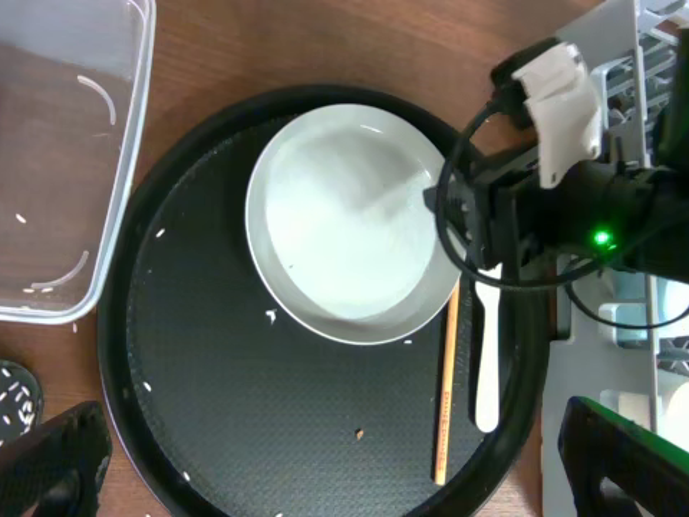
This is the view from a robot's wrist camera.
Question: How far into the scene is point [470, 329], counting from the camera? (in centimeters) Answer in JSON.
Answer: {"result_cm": 40.8}

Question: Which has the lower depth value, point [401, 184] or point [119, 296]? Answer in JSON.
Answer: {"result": "point [119, 296]"}

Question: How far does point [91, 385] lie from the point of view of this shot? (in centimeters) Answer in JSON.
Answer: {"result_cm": 29.3}

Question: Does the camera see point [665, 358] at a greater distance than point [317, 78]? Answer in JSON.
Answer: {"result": true}

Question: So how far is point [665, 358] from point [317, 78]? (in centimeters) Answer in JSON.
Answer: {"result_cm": 45.2}

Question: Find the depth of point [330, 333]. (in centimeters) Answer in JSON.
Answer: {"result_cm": 34.4}

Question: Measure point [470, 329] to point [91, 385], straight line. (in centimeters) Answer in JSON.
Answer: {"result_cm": 29.5}

